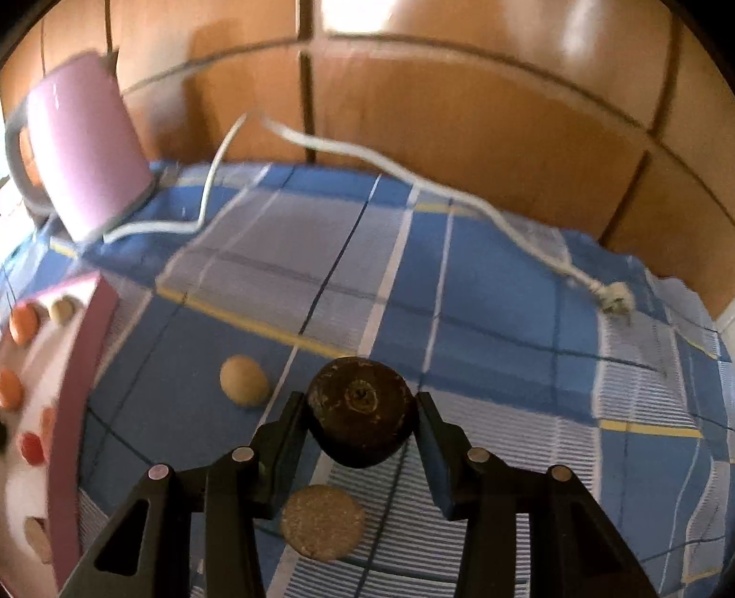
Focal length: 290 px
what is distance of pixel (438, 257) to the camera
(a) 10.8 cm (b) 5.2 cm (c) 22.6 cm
(c)
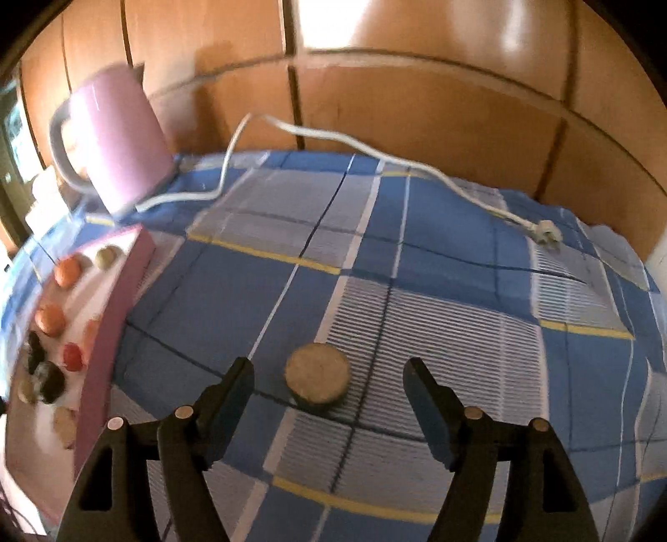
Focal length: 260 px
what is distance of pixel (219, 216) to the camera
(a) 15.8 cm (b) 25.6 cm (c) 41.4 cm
(b)
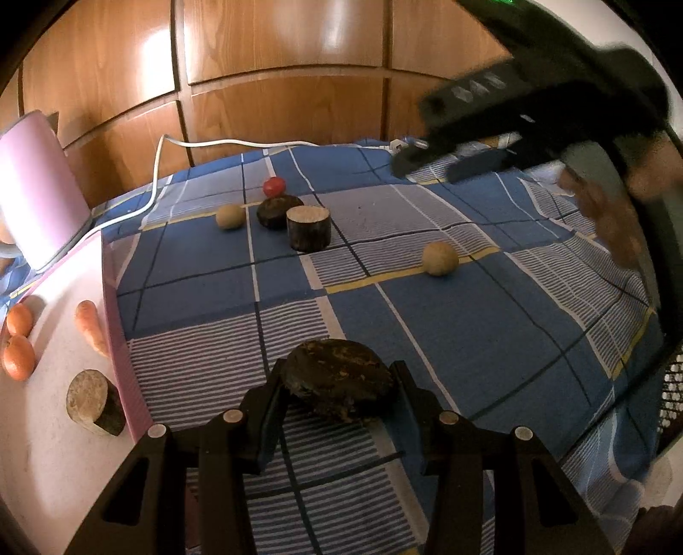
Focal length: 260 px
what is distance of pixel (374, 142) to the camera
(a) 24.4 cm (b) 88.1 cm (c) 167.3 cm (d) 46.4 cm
(d)
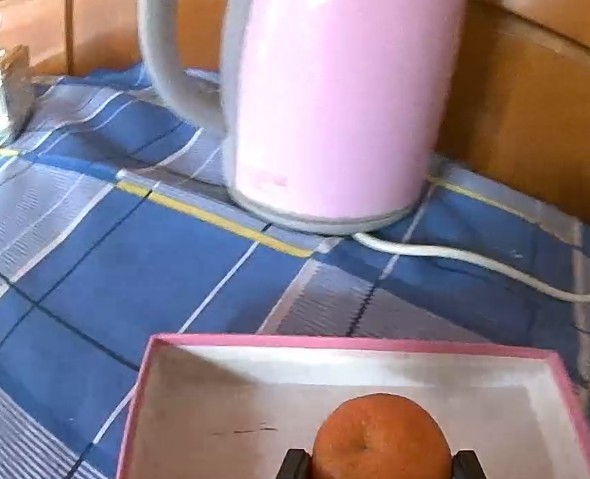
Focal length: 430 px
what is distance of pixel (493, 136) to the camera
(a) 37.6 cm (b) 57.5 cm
(a)
